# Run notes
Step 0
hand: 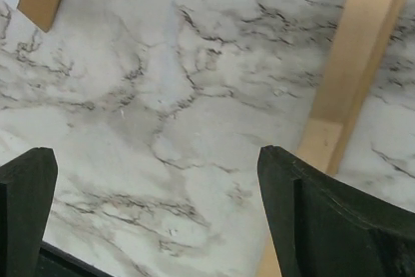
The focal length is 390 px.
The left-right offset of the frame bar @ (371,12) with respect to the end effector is 3.1 inches to the right.
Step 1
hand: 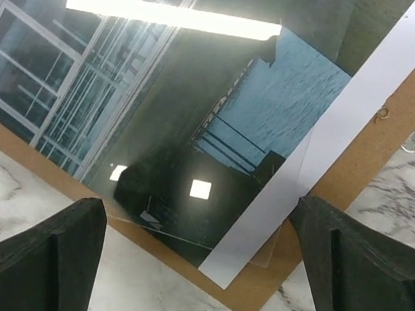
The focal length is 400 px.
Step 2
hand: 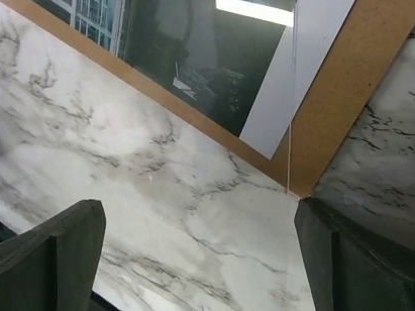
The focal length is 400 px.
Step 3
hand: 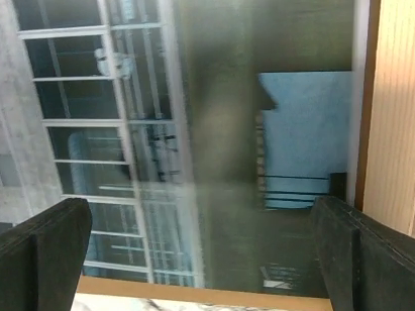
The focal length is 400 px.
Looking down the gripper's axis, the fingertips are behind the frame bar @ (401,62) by 0.7 inches.
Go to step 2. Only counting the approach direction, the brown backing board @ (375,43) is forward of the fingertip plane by 0.4 inches.
